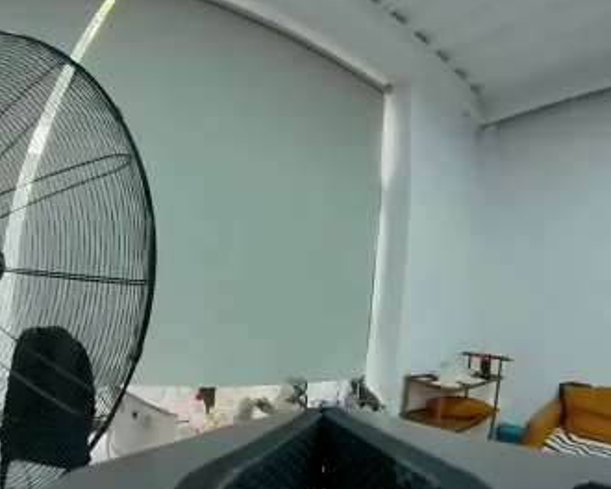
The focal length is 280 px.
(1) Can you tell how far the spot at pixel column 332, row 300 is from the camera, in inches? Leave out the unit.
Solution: 55.8
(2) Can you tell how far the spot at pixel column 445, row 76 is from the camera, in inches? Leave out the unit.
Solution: 69.8
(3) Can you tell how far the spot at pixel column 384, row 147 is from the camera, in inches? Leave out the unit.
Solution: 68.8
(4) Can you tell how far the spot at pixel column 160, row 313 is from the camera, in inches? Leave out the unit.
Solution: 39.9
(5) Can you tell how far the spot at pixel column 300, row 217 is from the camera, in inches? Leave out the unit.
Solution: 54.1
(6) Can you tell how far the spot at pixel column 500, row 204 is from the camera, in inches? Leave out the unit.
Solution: 76.5
